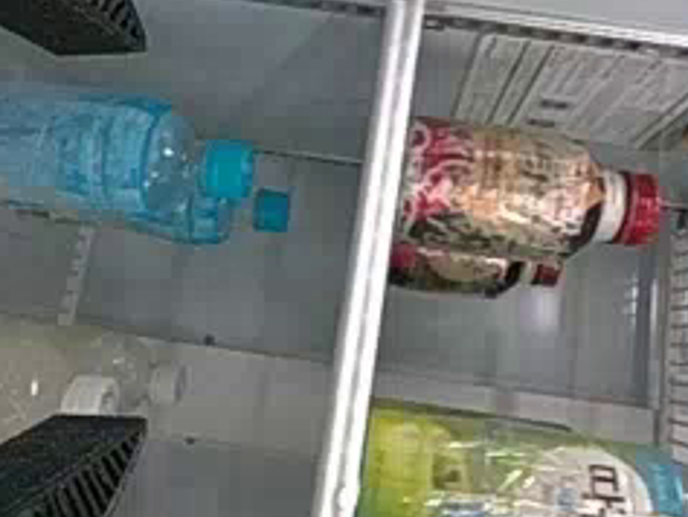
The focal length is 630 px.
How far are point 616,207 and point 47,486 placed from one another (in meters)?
0.259

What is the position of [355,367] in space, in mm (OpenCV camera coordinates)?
(5, 43, 253)

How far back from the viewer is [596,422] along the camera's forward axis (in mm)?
567

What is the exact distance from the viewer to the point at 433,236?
30.2 centimetres

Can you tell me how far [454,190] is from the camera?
28.8 cm

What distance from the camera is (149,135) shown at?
312mm

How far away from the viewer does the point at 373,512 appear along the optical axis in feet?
0.909

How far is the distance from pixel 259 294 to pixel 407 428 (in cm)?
35.4

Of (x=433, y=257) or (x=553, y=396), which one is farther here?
(x=553, y=396)

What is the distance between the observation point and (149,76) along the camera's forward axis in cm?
46.5

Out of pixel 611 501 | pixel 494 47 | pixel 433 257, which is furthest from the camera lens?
pixel 433 257

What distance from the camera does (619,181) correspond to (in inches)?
11.78

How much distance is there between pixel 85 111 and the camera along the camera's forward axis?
0.314 m

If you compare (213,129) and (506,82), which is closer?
(506,82)

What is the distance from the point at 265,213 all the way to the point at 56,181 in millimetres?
164

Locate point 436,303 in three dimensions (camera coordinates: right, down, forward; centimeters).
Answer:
(9.0, 4.3, 60.9)

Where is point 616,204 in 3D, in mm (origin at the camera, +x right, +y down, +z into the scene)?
(131, -26, 296)

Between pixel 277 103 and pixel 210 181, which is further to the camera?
pixel 277 103

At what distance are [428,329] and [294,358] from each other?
13.0 centimetres

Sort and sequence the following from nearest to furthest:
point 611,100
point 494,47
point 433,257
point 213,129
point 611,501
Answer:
1. point 611,501
2. point 494,47
3. point 611,100
4. point 433,257
5. point 213,129

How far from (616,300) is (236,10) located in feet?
1.481

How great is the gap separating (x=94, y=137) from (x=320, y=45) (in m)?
0.141

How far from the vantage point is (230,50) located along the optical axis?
15.83 inches
